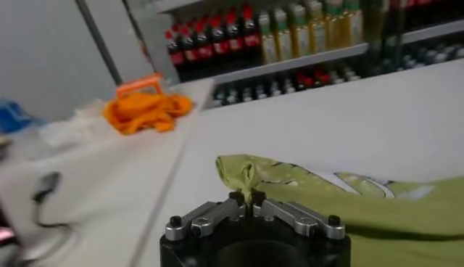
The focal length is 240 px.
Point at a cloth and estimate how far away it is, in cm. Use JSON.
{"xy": [142, 110], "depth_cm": 67.2}
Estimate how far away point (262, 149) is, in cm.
44.2
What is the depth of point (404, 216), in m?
0.246
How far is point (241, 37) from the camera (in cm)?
102.4
